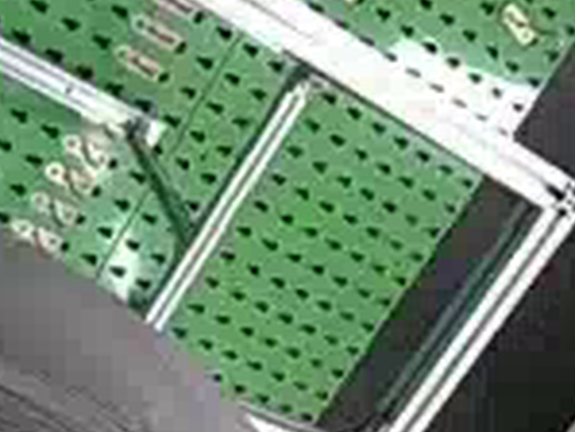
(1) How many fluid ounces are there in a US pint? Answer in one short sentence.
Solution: There are 16 US fluid ounces in a US pint.
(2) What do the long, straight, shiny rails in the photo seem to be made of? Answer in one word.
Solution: Metal
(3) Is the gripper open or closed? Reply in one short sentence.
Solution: I can't tell, because no gripper fingers or jaws can be clearly made out in the photo.
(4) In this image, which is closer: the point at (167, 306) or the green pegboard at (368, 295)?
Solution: The point at (167, 306)
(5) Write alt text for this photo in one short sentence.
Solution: A blurry, tilted view of green perforated panels framed by pale rails, with dark areas on the right.
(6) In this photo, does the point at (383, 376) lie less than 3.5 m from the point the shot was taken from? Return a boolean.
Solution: True
